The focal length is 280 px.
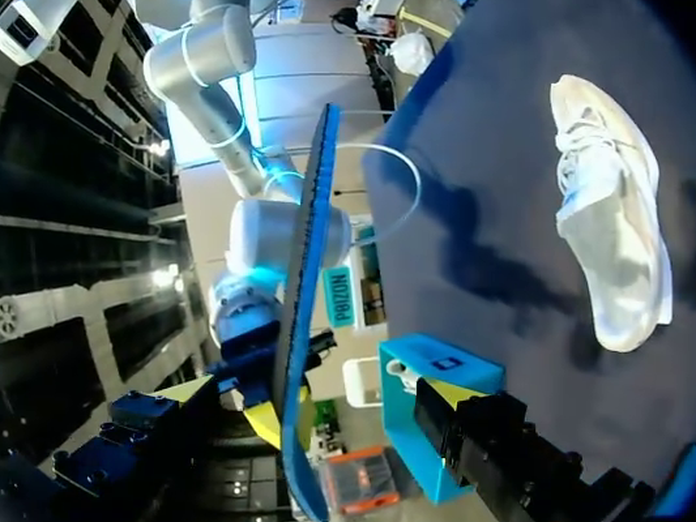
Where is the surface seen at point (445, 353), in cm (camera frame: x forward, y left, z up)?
(57.3, -22.5, -20.3)

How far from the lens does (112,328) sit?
3.528 metres

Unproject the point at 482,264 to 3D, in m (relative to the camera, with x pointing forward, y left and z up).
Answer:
(0.486, -0.259, -0.003)

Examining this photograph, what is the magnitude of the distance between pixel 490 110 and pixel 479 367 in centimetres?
46.5

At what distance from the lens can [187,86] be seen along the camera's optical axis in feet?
1.055

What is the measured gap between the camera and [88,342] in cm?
282.3

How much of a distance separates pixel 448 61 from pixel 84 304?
5204mm

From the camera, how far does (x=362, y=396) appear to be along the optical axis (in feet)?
7.065

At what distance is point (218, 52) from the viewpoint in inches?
11.55

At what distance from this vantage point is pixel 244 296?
0.990 ft

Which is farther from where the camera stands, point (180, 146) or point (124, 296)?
point (124, 296)

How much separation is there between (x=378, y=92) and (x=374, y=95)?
6.3 centimetres

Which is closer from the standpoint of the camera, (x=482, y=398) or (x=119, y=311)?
(x=482, y=398)

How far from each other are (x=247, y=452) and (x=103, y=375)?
4649 millimetres

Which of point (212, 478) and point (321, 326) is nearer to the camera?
point (321, 326)

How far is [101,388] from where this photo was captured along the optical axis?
9.292ft

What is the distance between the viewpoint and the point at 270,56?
2011 mm
